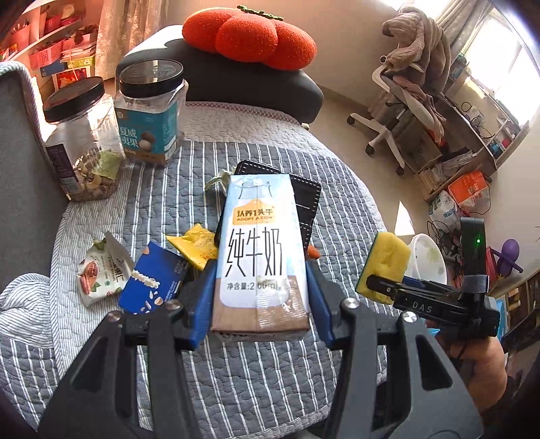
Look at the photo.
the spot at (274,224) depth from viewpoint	11.8 cm.
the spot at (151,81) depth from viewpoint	18.9 cm.
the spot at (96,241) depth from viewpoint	20.0 cm.
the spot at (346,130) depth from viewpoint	126.0 cm.
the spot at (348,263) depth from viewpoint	34.4 cm.
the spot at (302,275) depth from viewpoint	9.5 cm.
